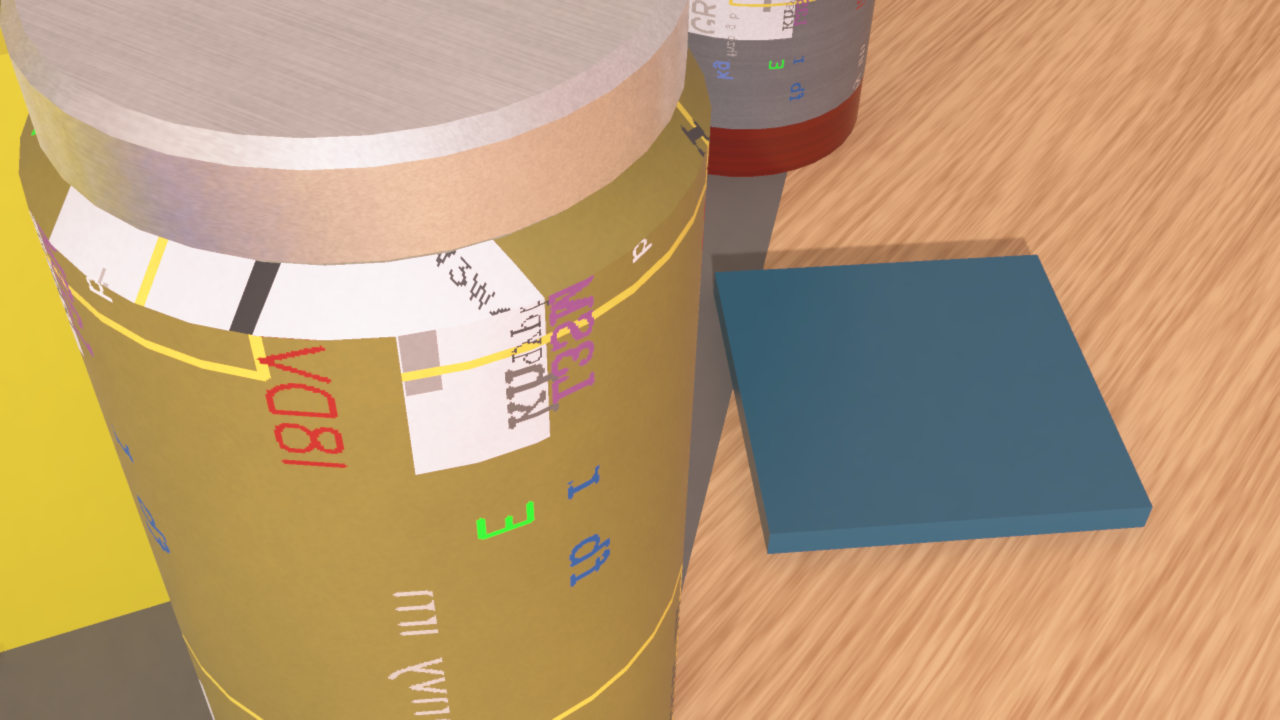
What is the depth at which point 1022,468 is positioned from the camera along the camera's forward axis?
11.46 inches

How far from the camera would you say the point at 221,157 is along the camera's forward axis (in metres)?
0.128

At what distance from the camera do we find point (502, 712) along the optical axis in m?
0.190

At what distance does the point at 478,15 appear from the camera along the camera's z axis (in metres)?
0.142

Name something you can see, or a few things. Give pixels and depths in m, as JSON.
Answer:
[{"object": "tile", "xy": [919, 406], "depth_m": 0.303}]

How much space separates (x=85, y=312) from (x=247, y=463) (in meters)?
0.023

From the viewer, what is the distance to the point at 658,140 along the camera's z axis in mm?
154

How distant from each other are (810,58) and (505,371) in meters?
0.221

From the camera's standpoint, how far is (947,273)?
0.333 m

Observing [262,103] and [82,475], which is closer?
[262,103]

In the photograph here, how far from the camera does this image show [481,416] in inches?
5.89

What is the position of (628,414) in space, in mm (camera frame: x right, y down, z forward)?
(-1, 6, 166)

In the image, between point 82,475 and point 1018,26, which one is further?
point 1018,26

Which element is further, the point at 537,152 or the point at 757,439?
the point at 757,439

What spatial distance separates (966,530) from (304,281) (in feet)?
0.590

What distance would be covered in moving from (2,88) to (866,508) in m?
0.172

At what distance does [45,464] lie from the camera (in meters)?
0.238

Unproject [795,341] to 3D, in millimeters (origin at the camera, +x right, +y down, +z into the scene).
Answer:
(34, -4, 316)
